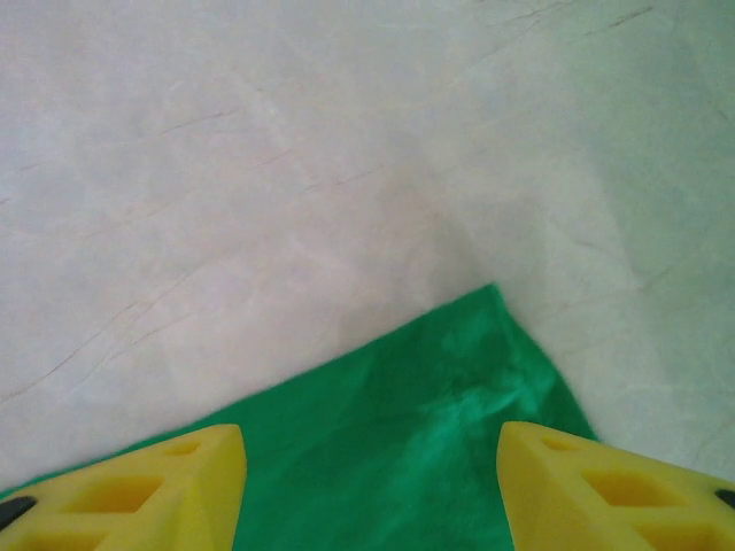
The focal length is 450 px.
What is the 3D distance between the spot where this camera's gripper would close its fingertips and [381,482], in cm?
4.8

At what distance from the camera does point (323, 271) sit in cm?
13.5

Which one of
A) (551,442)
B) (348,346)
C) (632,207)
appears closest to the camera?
(551,442)

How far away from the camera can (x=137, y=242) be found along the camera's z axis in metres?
0.150

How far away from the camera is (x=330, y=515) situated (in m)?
0.138

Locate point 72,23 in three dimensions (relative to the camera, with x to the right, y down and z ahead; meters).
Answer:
(-0.098, -0.086, 0.151)

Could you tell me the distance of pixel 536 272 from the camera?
120 millimetres

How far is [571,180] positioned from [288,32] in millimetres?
91

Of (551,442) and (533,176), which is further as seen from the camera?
(533,176)

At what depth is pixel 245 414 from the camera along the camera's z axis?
0.144 metres

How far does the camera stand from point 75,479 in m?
0.068

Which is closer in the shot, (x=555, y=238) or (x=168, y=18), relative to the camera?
(x=555, y=238)

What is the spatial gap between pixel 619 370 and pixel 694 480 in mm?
55

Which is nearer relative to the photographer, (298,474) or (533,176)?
(533,176)

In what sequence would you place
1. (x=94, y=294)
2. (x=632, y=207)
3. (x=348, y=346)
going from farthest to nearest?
1. (x=94, y=294)
2. (x=348, y=346)
3. (x=632, y=207)

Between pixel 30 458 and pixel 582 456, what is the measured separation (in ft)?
0.630

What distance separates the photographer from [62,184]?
6.16 inches

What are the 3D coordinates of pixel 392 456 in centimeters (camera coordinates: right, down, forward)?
(0.9, 5.2, 13.2)

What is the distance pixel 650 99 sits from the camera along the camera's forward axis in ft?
0.362

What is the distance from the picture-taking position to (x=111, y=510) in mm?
71

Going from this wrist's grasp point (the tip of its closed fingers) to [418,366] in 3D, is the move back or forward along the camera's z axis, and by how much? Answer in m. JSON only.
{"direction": "forward", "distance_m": 0.035}

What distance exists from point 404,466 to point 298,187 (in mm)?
88

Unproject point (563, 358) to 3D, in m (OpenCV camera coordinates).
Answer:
(0.054, 0.022, 0.120)

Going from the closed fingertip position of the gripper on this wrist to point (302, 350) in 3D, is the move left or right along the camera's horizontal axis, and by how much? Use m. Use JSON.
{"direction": "left", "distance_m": 0.020}

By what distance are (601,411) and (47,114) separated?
0.656ft

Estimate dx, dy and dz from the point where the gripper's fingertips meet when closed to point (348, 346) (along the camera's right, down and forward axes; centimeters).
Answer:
(-0.6, -1.4, 4.2)
